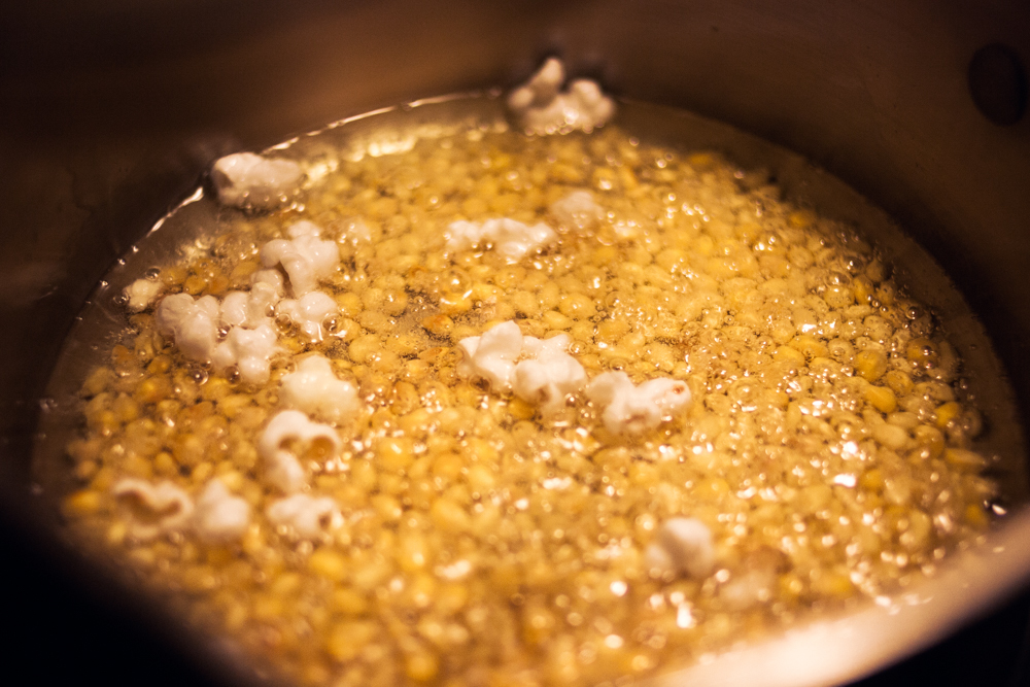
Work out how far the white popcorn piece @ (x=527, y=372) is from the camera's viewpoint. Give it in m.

Roughly 0.184 metres from the viewpoint.

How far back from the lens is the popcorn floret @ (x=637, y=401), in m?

It's 0.180 metres away.

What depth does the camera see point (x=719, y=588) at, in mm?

About 168 millimetres.

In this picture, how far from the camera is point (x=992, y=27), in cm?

19.4 centimetres from the camera.

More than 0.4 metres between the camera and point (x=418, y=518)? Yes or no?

No

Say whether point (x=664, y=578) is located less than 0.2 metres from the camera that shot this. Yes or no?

Yes

